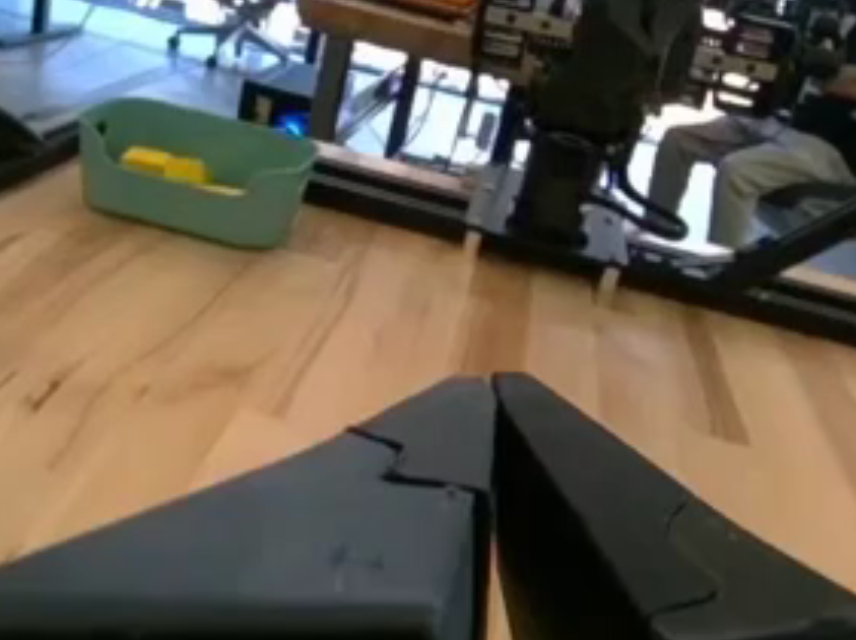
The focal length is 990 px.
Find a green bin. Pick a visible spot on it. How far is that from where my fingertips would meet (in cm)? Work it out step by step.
Where the fingertips would meet: pixel (485, 421), depth ~ 11.0 cm
Green bin: pixel (266, 217), depth ~ 65.2 cm
Forward = object depth - fingertip depth = 65.2 - 11.0 = 54.2 cm
Right of the fingertips ~ -9.4 cm
Down from the fingertips ~ -3.9 cm
Straight-line distance = sqrt(forward**2 + right**2 + down**2) = sqrt(54.2**2 + (-9.4)**2 + (-3.9)**2) = 55.1 cm
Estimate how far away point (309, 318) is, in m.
0.58
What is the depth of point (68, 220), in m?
0.63
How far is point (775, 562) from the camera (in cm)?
6.5
